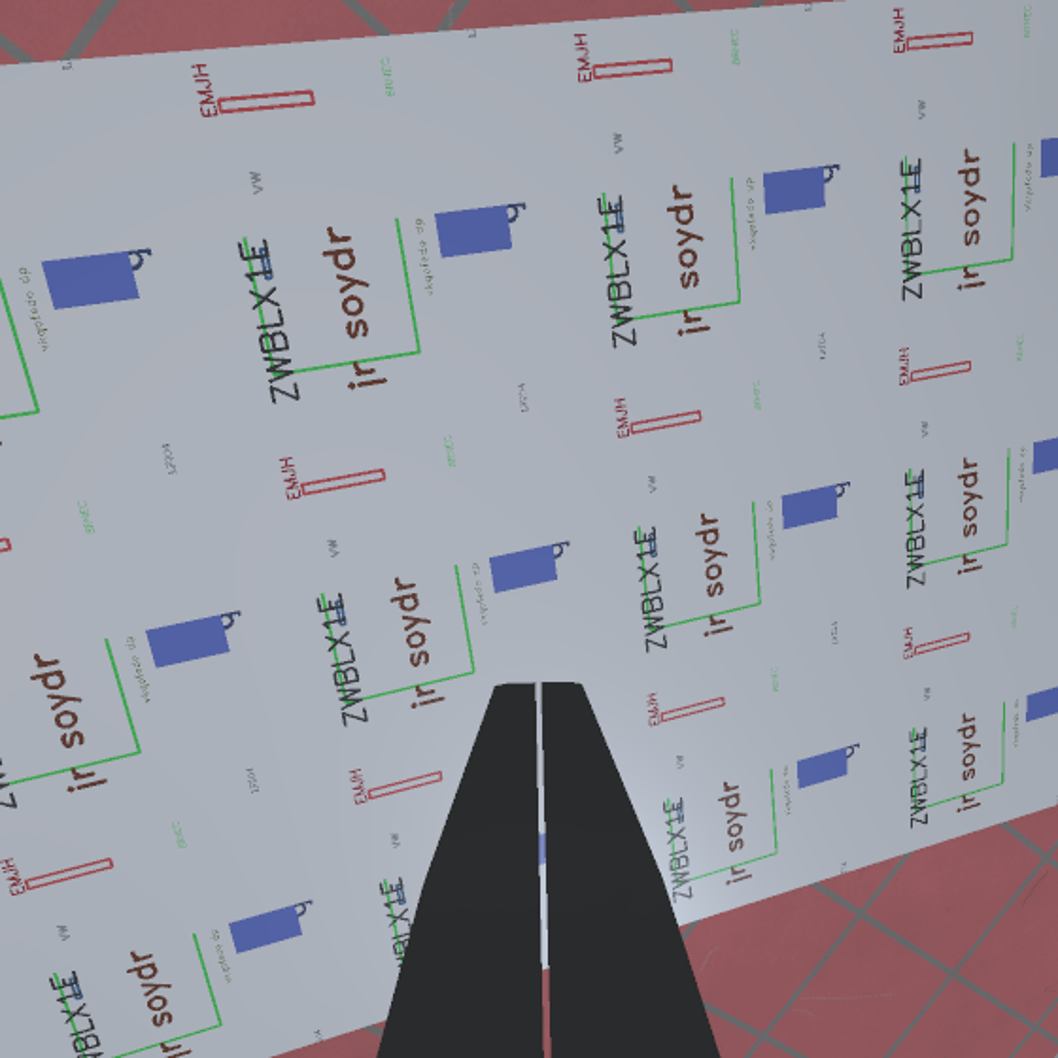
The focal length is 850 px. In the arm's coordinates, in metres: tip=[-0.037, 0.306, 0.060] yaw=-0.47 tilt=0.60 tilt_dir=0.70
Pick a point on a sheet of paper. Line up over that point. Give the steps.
Sheet of paper: pixel (507, 465)
Spot straight below the gripper: (474, 593)
Gap right in the image: about 0.008 m
Gap up in the image: about 0.028 m
Image right, in the arm's axes = (cos(yaw), sin(yaw)) = (cos(-0.47), sin(-0.47)) = (0.892, -0.453)
Image up, in the arm's axes = (-sin(yaw), cos(yaw)) = (0.453, 0.892)
Move = gap right * image right + gap up * image up = 0.008 * (0.892, -0.453) + 0.028 * (0.453, 0.892) = (0.020, 0.021) m
New position = tip + move = (-0.037, 0.306) + (0.020, 0.021) = (-0.017, 0.327) m
Distance to move = sqrt(0.020^2 + 0.021^2) = 0.029 m
Lined up already (within 0.02 m)? 0.029 >= 0.02, so no
